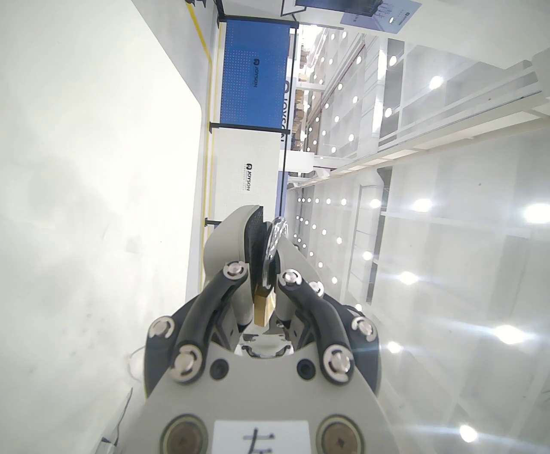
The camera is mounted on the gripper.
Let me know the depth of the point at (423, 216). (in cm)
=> In camera coordinates, the point at (423, 216) has a depth of 521.0 cm.
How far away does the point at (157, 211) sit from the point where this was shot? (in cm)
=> Seen from the camera, the point at (157, 211) lies at a depth of 37.9 cm.
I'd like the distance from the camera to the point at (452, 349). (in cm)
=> The point at (452, 349) has a depth from the camera of 448.3 cm.
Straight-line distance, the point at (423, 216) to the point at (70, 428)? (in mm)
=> Measured point to point, the point at (423, 216) and the point at (70, 428) are 6606 mm apart.
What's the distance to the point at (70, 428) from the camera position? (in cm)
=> The distance from the camera to the point at (70, 428) is 21.0 cm.
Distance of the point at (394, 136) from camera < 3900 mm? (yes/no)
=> No.
